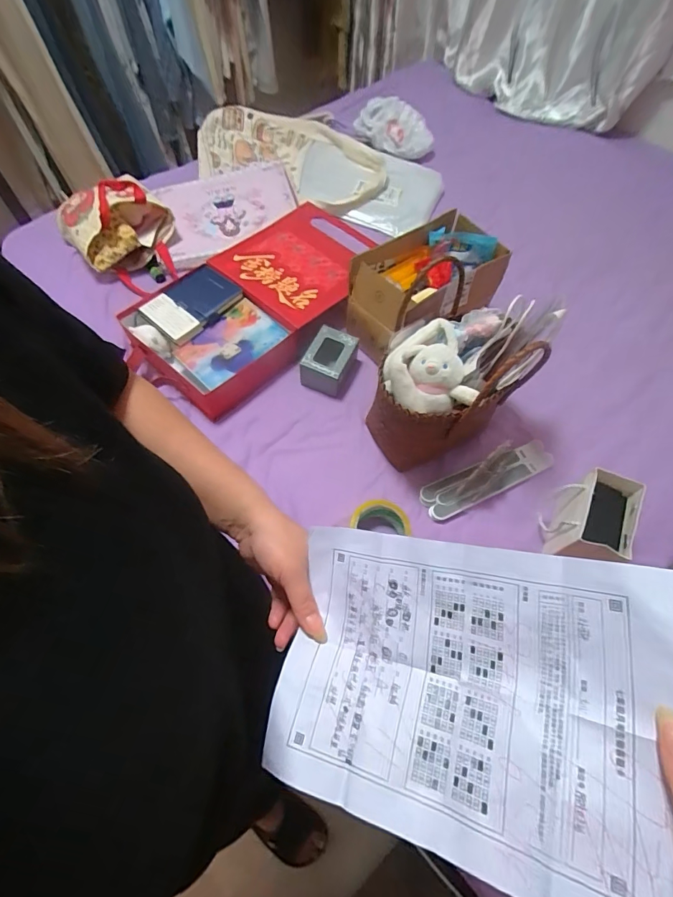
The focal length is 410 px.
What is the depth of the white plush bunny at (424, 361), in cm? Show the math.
Edge pixels: (417, 329), (447, 413)
Actual size ≈ 13.3 cm
Size in the image = sqrt((447 - 417)^2 + (413 - 329)^2) = 89 px
Distance from the camera = focal length * actual size / size in the image = 410 * 13.3 / 89 = 61.3 cm
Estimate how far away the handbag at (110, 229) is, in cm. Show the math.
Edge pixels: (87, 189), (177, 278)
Actual size ≈ 28.8 cm
Size in the image = sqrt((177 - 87)^2 + (278 - 189)^2) = 127 px
Distance from the camera = focal length * actual size / size in the image = 410 * 28.8 / 127 = 93.0 cm
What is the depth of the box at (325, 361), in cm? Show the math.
Edge pixels: (339, 330), (316, 391)
Actual size ≈ 13.2 cm
Size in the image = sqrt((339 - 316)^2 + (391 - 330)^2) = 65 px
Distance from the camera = focal length * actual size / size in the image = 410 * 13.2 / 65 = 83.3 cm
